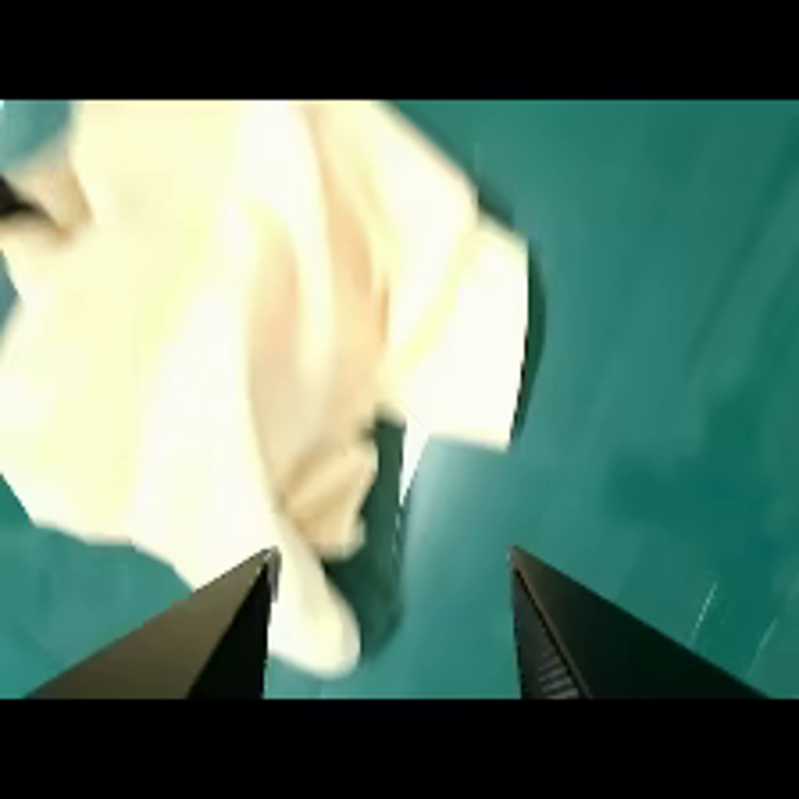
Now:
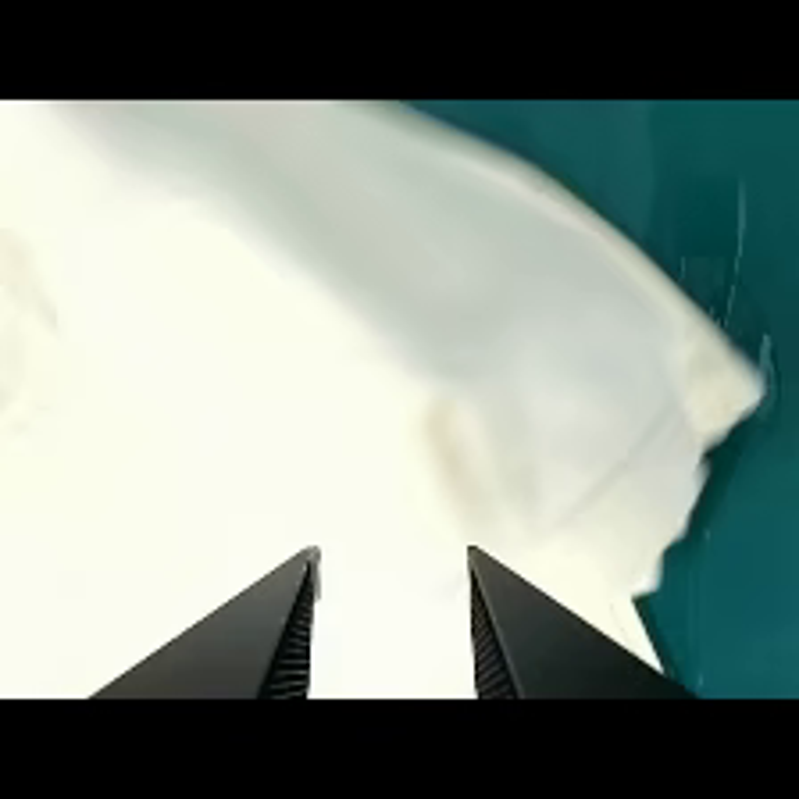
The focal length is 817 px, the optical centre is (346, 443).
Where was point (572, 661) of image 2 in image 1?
on the gripper
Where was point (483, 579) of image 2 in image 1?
on the gripper
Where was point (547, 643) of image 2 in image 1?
on the gripper
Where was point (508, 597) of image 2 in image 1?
on the gripper
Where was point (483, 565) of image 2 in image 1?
on the gripper
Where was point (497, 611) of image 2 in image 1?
on the gripper
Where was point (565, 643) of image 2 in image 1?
on the gripper
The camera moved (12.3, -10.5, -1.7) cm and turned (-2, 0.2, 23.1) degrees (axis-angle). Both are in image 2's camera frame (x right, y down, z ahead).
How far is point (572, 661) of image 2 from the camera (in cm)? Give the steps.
In image 1: it moves with the camera, so can't triangulate
Depth by eye ≈ 11.2 cm
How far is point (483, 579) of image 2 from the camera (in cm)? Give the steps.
In image 1: it moves with the camera, so can't triangulate
Depth by eye ≈ 14.7 cm
